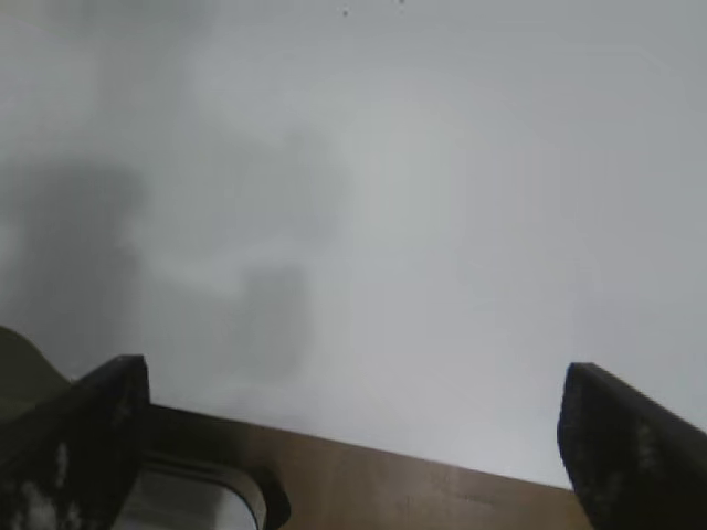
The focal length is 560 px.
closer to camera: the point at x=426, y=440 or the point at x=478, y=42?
the point at x=426, y=440
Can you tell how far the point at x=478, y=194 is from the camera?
34 centimeters
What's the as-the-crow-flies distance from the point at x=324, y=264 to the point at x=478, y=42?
17 centimeters
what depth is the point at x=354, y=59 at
35 centimeters
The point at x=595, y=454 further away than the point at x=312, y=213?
no
